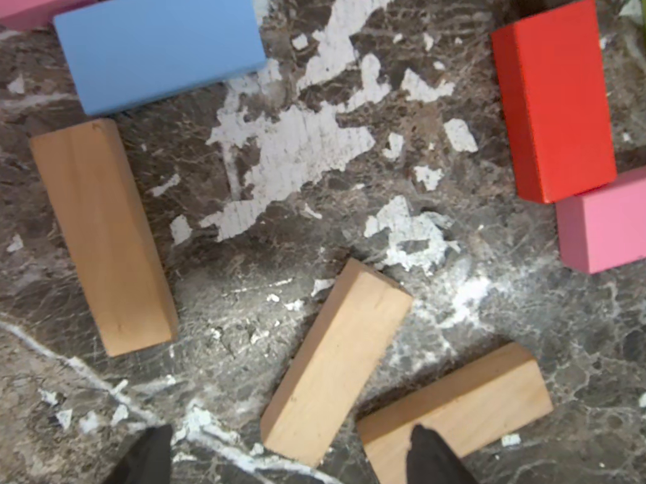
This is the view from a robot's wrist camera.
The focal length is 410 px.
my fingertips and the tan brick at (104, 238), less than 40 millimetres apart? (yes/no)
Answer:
No
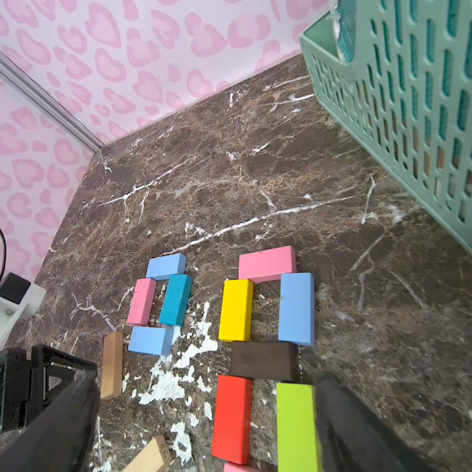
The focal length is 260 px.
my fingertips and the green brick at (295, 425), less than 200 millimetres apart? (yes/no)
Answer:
Yes
